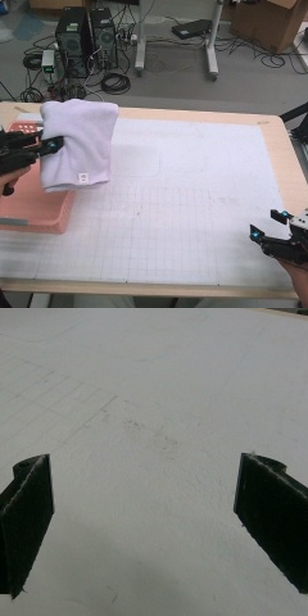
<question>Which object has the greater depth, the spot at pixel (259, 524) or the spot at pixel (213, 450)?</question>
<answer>spot at pixel (213, 450)</answer>
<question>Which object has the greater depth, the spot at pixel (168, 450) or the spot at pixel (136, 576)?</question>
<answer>spot at pixel (168, 450)</answer>
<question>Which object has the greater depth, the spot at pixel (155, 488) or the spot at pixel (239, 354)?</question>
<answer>spot at pixel (239, 354)</answer>
